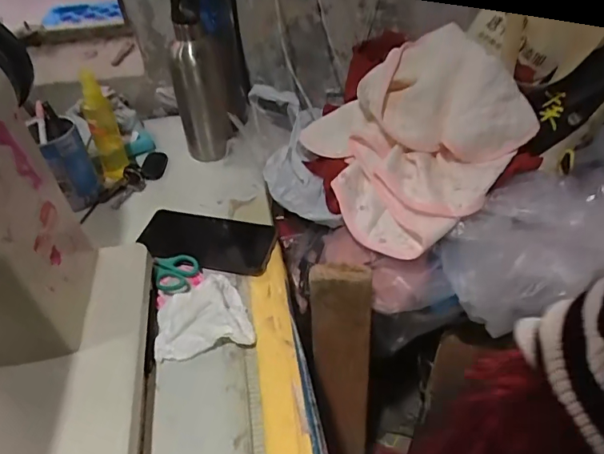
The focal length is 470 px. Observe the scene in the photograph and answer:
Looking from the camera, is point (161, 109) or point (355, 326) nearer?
point (355, 326)

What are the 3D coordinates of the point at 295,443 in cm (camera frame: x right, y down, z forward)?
(-0.6, 19.2, 41.6)

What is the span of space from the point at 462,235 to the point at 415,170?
11.7 centimetres

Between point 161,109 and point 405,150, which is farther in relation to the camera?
point 161,109

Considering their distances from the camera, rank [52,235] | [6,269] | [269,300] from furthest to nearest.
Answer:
[269,300], [52,235], [6,269]

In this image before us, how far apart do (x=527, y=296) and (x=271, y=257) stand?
0.30 meters

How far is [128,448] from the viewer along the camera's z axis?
1.265 feet

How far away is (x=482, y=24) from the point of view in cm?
79.0

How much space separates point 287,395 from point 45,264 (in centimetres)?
24.5

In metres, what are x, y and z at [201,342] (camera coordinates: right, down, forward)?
(-0.103, 0.118, 0.482)

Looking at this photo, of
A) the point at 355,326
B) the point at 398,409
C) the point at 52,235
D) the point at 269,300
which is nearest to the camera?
the point at 52,235

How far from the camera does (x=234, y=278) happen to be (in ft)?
1.80

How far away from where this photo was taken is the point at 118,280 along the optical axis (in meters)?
0.49

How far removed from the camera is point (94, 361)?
0.43m

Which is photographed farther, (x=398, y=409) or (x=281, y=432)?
(x=398, y=409)

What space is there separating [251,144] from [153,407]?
39.2 centimetres

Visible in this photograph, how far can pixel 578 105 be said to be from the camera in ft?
2.26

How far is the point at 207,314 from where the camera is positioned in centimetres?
47.9

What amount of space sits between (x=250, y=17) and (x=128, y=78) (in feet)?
0.75

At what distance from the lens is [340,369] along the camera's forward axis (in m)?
0.64

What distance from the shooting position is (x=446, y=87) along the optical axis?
66.5 centimetres

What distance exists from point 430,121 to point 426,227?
0.17 meters

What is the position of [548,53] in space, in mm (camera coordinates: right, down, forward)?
(367, -259, 701)
